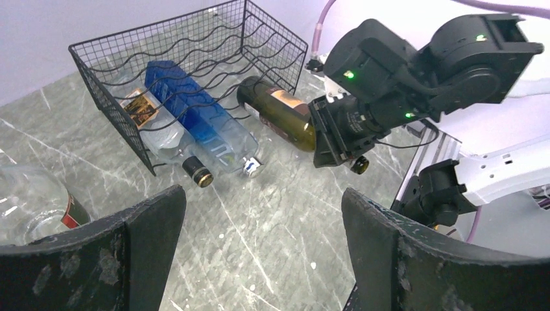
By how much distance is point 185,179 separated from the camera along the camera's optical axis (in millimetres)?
508

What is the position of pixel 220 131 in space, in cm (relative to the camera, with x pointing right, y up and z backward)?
(-9.4, 4.6, -49.2)

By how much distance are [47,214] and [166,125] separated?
0.650ft

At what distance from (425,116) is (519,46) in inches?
3.72

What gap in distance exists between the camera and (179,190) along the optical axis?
5.46 inches

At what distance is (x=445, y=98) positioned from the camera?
269 mm

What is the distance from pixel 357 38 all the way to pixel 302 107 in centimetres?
20.8

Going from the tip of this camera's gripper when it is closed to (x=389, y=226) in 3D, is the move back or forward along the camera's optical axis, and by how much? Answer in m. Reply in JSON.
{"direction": "back", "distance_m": 0.057}

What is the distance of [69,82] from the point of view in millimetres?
580

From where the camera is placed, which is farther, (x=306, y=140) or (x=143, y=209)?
(x=306, y=140)

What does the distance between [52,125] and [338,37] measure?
25.61 inches

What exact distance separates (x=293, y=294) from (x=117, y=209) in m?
0.31

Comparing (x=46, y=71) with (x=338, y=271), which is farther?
(x=46, y=71)

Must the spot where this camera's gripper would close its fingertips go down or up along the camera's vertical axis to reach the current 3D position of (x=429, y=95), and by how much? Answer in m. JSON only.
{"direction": "up", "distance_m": 0.079}

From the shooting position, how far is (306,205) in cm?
52.4

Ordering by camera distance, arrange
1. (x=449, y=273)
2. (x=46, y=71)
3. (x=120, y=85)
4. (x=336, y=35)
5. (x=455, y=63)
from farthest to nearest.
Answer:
(x=336, y=35) > (x=46, y=71) > (x=120, y=85) > (x=455, y=63) > (x=449, y=273)

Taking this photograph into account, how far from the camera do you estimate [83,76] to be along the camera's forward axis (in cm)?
48.3

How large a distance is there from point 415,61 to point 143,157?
1.410 ft

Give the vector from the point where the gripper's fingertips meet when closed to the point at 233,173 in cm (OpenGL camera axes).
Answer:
(-7.2, -1.4, -38.6)

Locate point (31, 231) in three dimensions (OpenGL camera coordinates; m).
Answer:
(-0.268, -0.082, -0.305)

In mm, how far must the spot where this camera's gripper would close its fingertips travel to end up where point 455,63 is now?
221

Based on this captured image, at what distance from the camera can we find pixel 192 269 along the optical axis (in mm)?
425

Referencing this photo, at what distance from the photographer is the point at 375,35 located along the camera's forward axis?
263mm

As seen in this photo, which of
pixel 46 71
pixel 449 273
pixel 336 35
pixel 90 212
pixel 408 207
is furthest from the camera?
pixel 336 35

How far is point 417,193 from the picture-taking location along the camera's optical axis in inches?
22.37

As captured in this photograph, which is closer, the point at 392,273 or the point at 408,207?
the point at 392,273

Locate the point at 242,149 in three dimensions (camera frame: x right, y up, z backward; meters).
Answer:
(-0.055, 0.013, -0.489)
